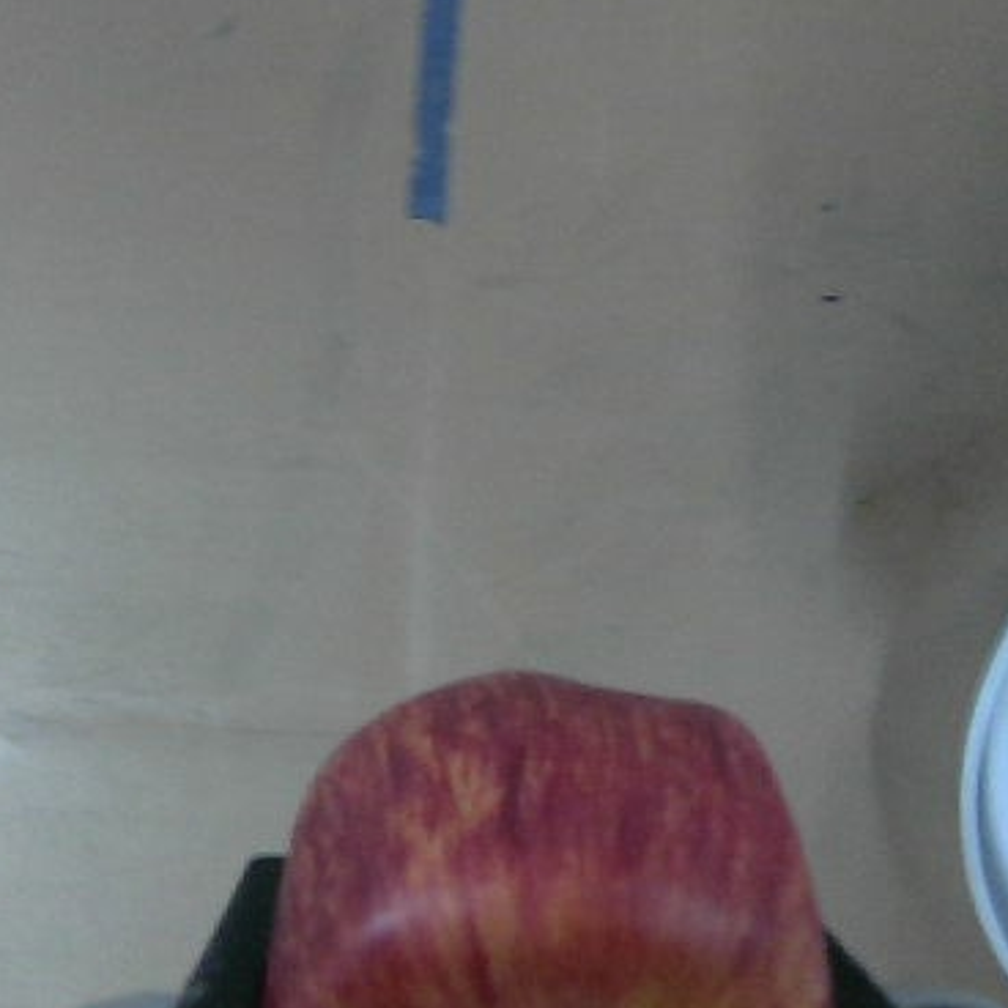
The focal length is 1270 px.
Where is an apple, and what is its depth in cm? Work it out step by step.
Pixel: (549, 913)
Edges: (280, 894), (812, 894)
Span in pixels = 812 - 280 = 532 px
Physical span ≈ 5.3 cm
Distance from the camera = focal length · physical span / span in pixels = 1270 · 5.3 / 532 = 12.7 cm
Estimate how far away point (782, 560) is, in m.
0.343
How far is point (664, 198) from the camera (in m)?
0.332
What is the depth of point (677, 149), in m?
0.331
